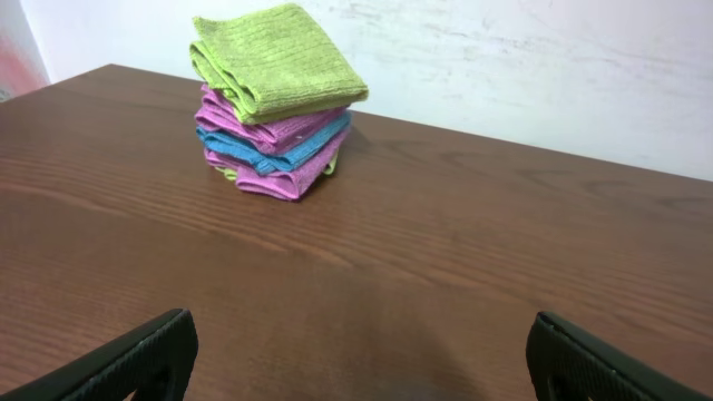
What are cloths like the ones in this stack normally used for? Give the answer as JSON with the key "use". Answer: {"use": "wiping and drying"}
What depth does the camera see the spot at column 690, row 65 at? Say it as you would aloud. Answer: Twenty inches.
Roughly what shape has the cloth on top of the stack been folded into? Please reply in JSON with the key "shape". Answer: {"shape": "rectangle"}
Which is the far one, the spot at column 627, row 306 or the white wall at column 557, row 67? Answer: The white wall at column 557, row 67.
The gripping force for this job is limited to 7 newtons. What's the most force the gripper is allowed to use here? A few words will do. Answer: 7 newtons
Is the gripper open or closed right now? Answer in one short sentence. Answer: The gripper is open.
